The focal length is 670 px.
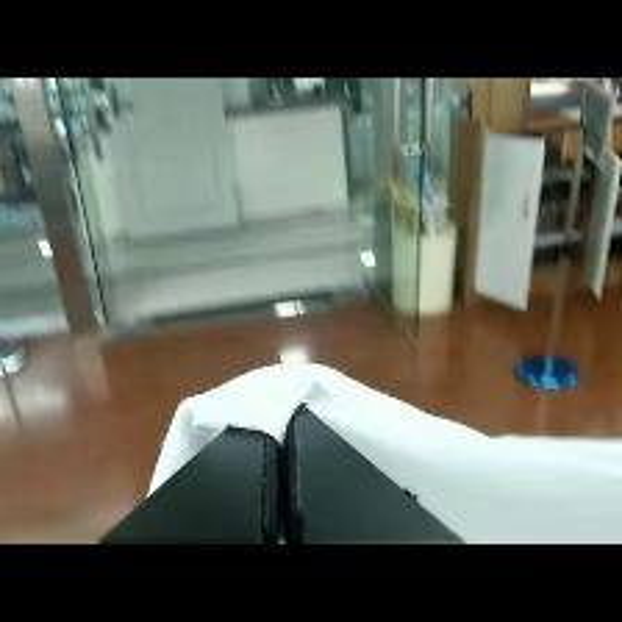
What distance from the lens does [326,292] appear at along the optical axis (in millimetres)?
3654

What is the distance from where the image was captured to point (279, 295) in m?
3.619
